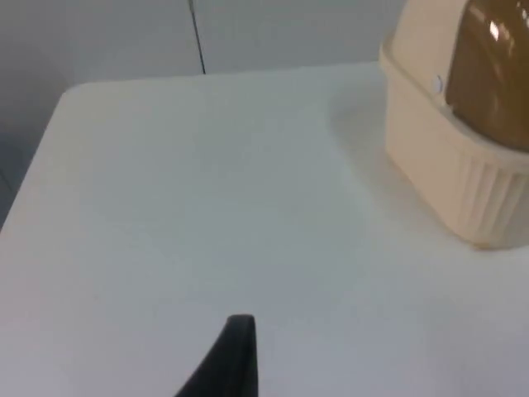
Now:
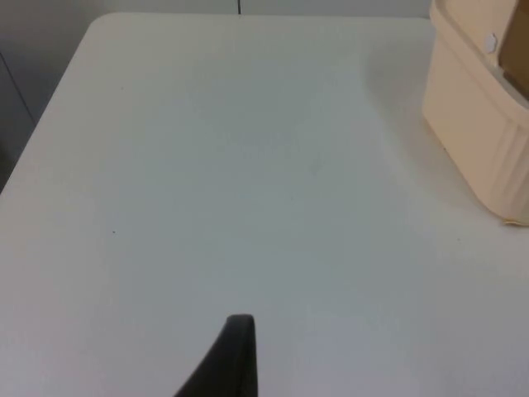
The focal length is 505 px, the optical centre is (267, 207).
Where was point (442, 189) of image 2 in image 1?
[413, 222]
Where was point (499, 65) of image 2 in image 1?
[447, 104]
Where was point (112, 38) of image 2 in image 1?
[84, 109]
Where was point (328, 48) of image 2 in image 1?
[291, 97]
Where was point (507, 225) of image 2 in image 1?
[477, 249]
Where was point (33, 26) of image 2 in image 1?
[6, 103]
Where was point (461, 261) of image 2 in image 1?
[438, 290]
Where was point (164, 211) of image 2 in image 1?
[147, 273]
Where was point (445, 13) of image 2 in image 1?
[393, 59]
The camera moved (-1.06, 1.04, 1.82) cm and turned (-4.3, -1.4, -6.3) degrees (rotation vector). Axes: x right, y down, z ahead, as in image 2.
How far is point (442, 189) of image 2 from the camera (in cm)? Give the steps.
Same point in image 1: (413, 222)
Lens distortion: small
Without the rotation = (413, 222) rotated by (4.3, 1.4, 6.3) degrees = (426, 201)
Parallax in x = 426 − 442 = -16 px
Pixels from centre = 426 − 267 = 159 px
Depth = (focal length × move right − pixels from centre × move ahead) / parallax = (505 × (-1.06) − 159 × 1.82) / (-16) = (-535.3 − 289.38) / (-16) = -824.68 / (-16) = 51.5 cm
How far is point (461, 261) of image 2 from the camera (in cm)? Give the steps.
Same point in image 1: (438, 290)
Lens distortion: small
Without the rotation = (438, 290) rotated by (4.3, 1.4, 6.3) degrees = (442, 271)
Parallax in x = 442 − 461 = -19 px
Pixels from centre = 442 − 267 = 175 px
Depth = (focal length × move right − pixels from centre × move ahead) / parallax = (505 × (-1.06) − 175 × 1.82) / (-19) = (-535.3 − 318.5) / (-19) = -853.8 / (-19) = 44.9 cm
